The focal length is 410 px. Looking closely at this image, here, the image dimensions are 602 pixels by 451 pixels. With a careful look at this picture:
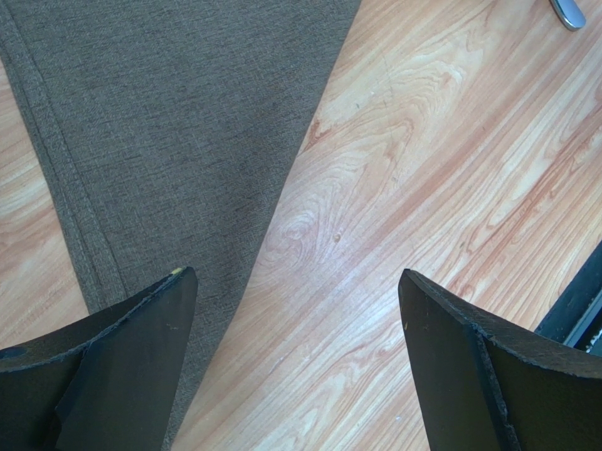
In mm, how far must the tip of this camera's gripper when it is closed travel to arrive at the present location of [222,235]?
100

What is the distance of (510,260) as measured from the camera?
286mm

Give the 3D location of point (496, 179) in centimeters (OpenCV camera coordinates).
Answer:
(14.0, -3.3, 29.2)

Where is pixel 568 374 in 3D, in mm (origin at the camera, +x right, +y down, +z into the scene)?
(40, 22, 60)

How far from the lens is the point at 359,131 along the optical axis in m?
0.271

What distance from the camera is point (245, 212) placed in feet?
0.789

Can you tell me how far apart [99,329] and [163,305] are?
0.085 feet

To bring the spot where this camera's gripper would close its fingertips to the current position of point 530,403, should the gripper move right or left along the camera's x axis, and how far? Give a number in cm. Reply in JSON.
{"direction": "right", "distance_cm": 3.9}

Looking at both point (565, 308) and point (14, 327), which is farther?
point (565, 308)

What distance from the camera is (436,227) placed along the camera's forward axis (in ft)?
0.903

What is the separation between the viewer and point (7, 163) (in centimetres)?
21.8

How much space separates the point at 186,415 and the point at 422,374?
0.155m

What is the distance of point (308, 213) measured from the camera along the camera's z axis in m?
0.255

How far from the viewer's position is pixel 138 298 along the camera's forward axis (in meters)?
0.110

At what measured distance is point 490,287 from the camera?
279mm

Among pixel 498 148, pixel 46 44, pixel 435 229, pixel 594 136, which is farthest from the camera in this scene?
pixel 594 136

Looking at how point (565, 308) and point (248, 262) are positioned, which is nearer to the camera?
point (248, 262)

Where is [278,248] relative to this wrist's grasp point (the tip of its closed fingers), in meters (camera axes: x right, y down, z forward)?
(-0.013, -0.006, 0.099)

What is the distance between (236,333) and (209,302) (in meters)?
0.025

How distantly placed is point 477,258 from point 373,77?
0.470ft

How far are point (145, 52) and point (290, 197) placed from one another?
0.399ft

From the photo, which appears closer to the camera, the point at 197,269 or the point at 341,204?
the point at 197,269

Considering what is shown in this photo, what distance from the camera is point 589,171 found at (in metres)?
0.313

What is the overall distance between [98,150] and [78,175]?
18mm

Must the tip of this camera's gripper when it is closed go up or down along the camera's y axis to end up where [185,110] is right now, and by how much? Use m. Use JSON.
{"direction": "up", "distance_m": 0.089}

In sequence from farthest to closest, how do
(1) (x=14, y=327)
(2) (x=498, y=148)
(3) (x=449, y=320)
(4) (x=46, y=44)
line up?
(2) (x=498, y=148), (4) (x=46, y=44), (1) (x=14, y=327), (3) (x=449, y=320)

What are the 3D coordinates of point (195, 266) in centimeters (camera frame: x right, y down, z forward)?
(-6.0, 2.4, 23.2)
